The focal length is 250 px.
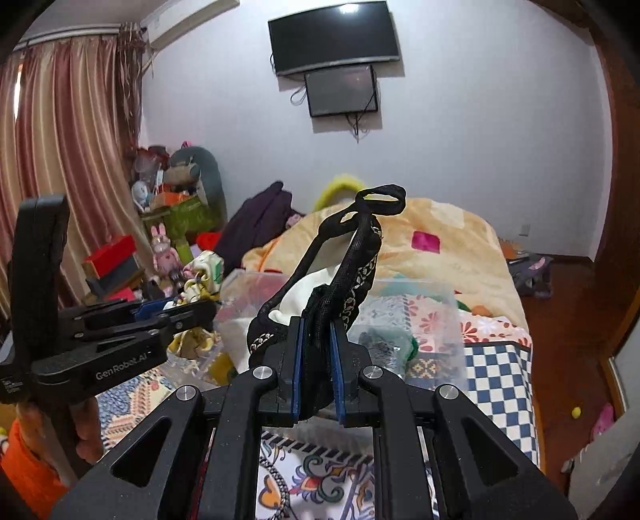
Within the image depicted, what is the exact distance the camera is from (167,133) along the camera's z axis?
157.2 cm

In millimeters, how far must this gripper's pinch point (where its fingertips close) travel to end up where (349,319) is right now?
20

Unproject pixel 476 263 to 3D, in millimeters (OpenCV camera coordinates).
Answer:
(441, -5, 562)

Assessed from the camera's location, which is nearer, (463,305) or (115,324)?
(115,324)

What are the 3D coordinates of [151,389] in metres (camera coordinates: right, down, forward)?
(-0.208, 0.160, 0.238)

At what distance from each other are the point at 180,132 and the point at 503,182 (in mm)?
2340

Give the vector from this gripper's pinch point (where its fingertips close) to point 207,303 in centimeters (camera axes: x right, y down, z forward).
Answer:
(-8.3, -0.7, 5.0)

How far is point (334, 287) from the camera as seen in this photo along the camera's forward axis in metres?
0.122

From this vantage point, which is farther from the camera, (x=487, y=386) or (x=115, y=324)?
(x=487, y=386)

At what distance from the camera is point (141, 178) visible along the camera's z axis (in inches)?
61.47

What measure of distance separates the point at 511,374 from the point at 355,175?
142.4 centimetres

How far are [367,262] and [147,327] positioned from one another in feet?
0.441

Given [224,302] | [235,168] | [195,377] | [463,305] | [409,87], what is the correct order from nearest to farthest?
[195,377], [224,302], [463,305], [409,87], [235,168]

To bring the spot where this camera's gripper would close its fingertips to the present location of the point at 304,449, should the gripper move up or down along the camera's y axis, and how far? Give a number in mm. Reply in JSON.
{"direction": "down", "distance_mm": 123}

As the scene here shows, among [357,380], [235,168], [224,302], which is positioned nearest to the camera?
[357,380]

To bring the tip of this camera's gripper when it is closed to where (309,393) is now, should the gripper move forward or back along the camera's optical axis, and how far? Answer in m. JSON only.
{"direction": "back", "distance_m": 0.029}

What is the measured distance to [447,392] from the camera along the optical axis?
63 mm

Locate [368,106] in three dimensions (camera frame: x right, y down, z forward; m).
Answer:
(0.303, -0.867, 1.129)

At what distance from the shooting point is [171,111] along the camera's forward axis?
1.464 metres

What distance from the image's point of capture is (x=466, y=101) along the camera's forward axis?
0.976 meters

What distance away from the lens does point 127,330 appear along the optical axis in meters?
0.109

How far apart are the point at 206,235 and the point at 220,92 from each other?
1.075m

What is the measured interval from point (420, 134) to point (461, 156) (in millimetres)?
285

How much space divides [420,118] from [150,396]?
1.579 metres

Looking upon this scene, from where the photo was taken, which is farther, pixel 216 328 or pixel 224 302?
pixel 224 302

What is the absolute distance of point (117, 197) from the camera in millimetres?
1305

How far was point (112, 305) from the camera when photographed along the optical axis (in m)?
0.154
